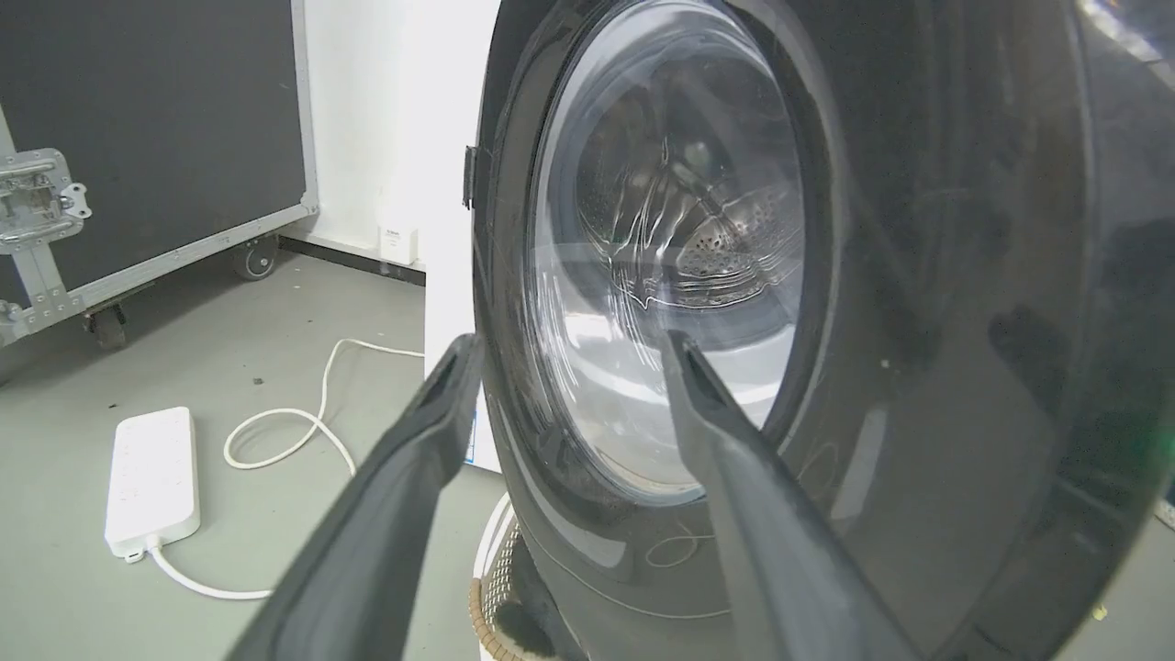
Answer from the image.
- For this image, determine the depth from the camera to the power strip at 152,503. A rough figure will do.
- The power strip at 152,503 is at a depth of 22 inches.
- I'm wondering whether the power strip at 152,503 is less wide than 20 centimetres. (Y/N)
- Y
